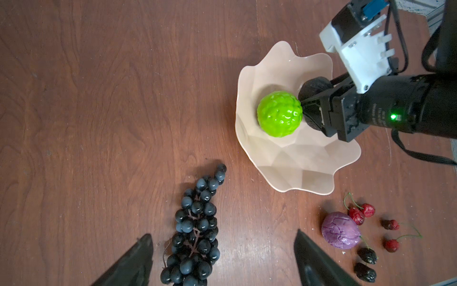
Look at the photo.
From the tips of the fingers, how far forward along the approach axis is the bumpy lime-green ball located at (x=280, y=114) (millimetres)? That'd be 206 millimetres.
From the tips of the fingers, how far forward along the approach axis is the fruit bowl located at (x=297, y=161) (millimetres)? That'd be 194 millimetres.
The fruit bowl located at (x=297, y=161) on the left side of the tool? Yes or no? no
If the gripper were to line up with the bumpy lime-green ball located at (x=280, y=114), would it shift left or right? From what I can see, right.
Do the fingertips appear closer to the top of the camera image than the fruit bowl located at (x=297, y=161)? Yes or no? No.
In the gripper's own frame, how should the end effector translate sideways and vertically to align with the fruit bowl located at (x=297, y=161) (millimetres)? Go 138 millimetres to the right and 68 millimetres down.
